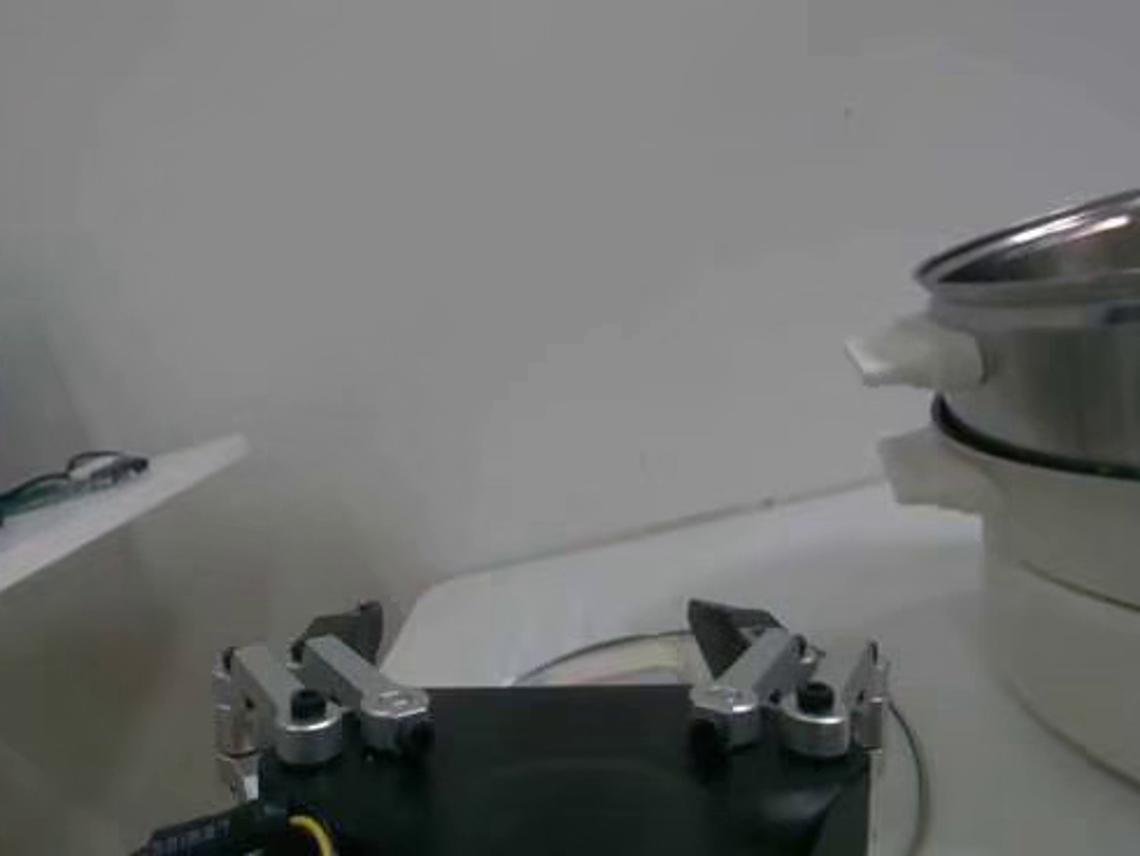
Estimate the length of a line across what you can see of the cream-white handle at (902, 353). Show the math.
True size ~ 6.1 cm
Endpoints: (848, 353), (980, 353)
Size in pixels = 980 - 848 = 132 px
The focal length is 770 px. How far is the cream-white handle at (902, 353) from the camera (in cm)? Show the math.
Distance = focal length * true size / size in pixels = 770 * 6.1 / 132 = 35.6 cm
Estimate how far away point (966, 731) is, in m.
0.38
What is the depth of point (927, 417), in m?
0.69
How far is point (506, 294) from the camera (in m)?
0.73
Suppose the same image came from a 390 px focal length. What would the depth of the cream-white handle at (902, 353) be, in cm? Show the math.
Distance = focal length * true size / size in pixels = 390 * 6.1 / 132 = 18.0 cm
